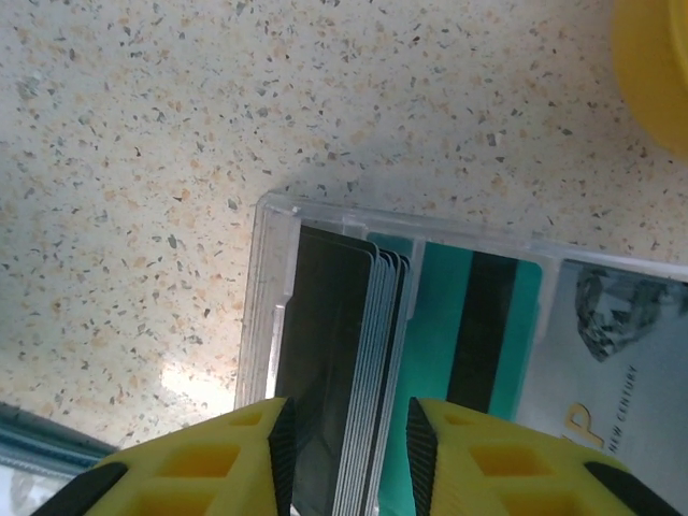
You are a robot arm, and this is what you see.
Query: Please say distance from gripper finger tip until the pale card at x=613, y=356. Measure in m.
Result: 0.072 m in a straight line.
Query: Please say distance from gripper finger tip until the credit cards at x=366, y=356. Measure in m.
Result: 0.018 m in a straight line.
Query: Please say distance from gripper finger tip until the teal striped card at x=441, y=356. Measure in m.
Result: 0.038 m in a straight line.
